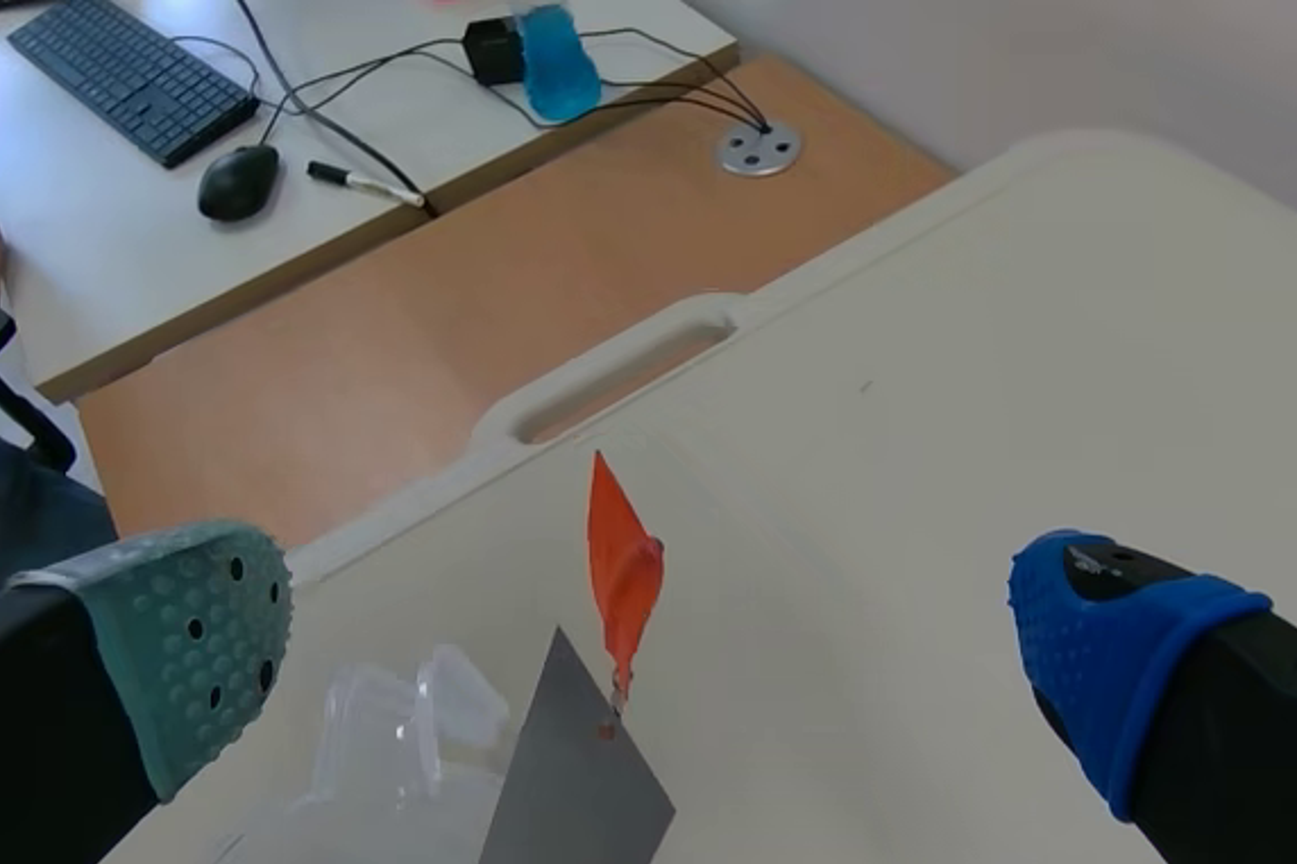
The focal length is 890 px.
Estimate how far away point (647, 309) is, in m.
0.691
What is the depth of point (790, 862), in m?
0.256
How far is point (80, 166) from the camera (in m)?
0.862
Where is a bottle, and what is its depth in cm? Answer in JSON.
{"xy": [561, 78], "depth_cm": 80.0}
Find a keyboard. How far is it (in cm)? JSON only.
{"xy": [162, 96], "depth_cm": 88.6}
